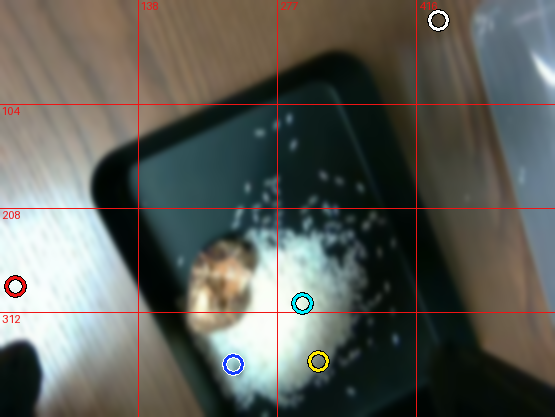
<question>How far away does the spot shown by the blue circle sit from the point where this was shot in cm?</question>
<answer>The camera is separated from the spot shown by the blue circle by 30.0 cm.</answer>
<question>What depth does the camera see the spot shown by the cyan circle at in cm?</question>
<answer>In this image, the depth of the spot shown by the cyan circle is roughly 30.6 cm.</answer>
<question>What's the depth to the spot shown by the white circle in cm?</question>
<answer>From where the picture was taken, the spot shown by the white circle is about 31.4 cm away.</answer>
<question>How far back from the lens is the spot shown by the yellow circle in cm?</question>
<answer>The spot shown by the yellow circle has a depth from the camera of 31.4 cm.</answer>
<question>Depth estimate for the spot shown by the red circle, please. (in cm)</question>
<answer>The distance from the camera to the spot shown by the red circle comes out to 26.6 cm.</answer>
